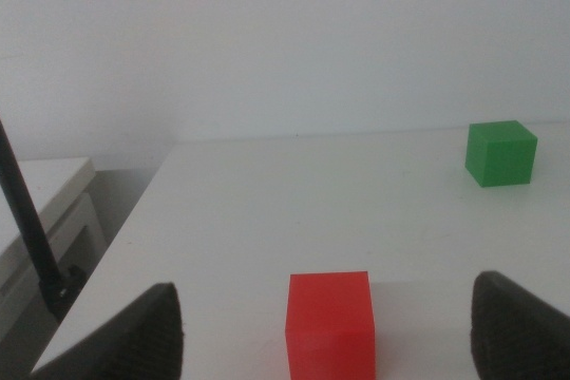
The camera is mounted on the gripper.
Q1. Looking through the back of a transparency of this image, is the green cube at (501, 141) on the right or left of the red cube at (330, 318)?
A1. left

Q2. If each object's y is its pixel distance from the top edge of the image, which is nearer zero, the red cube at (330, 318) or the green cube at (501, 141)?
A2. the green cube

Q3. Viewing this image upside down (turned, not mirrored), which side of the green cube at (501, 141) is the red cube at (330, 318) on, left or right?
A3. right

